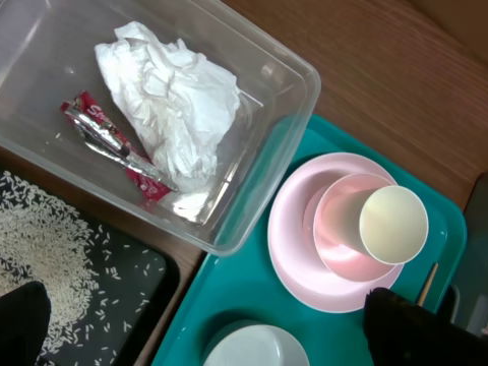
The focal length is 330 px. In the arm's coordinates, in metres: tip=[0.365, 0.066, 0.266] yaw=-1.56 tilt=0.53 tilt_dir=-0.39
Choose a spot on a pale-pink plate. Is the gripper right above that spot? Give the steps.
Pale-pink plate: pixel (330, 294)
Going straight down, the gripper lands at: (159, 230)
Error right in the image ~ 0.212 m
Error up in the image ~ -0.088 m
Image right, in the arm's axes = (cos(yaw), sin(yaw)) = (cos(-1.56), sin(-1.56)) = (0.011, -1.000)
Image up, in the arm's axes = (-sin(yaw), cos(yaw)) = (1.000, 0.011)
Move = error right * image right + error up * image up = 0.212 * (0.011, -1.000) + (-0.088) * (1.000, 0.011) = (-0.086, -0.213) m
Goal = tip + move = (0.365, 0.066) + (-0.086, -0.213) = (0.279, -0.147) m
Distance to move = sqrt((-0.086)**2 + (-0.213)**2) = 0.230 m
Lined up (within 0.02 m)? 0.230 >= 0.02, so no
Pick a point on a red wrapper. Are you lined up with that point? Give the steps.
Red wrapper: pixel (154, 189)
Going straight down, the gripper lands at: (159, 230)
Error right in the image ~ 0.000 m
Error up in the image ~ 0.034 m
Image right, in the arm's axes = (cos(yaw), sin(yaw)) = (cos(-1.56), sin(-1.56)) = (0.011, -1.000)
Image up, in the arm's axes = (-sin(yaw), cos(yaw)) = (1.000, 0.011)
Move = error right * image right + error up * image up = 0.000 * (0.011, -1.000) + 0.034 * (1.000, 0.011) = (0.034, 0.000) m
Goal = tip + move = (0.365, 0.066) + (0.034, 0.000) = (0.399, 0.066) m
Distance to move = sqrt(0.034**2 + 0.000**2) = 0.034 m
Lined up (within 0.02 m)? 0.034 >= 0.02, so no
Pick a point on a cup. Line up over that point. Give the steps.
Cup: pixel (375, 222)
Going straight down, the gripper lands at: (159, 230)
Error right in the image ~ 0.213 m
Error up in the image ~ 0.005 m
Image right, in the arm's axes = (cos(yaw), sin(yaw)) = (cos(-1.56), sin(-1.56)) = (0.011, -1.000)
Image up, in the arm's axes = (-sin(yaw), cos(yaw)) = (1.000, 0.011)
Move = error right * image right + error up * image up = 0.213 * (0.011, -1.000) + 0.005 * (1.000, 0.011) = (0.007, -0.213) m
Goal = tip + move = (0.365, 0.066) + (0.007, -0.213) = (0.372, -0.147) m
Distance to move = sqrt(0.007**2 + (-0.213)**2) = 0.213 m
Lined up to begin with (within 0.02 m)? 0.213 >= 0.02, so no
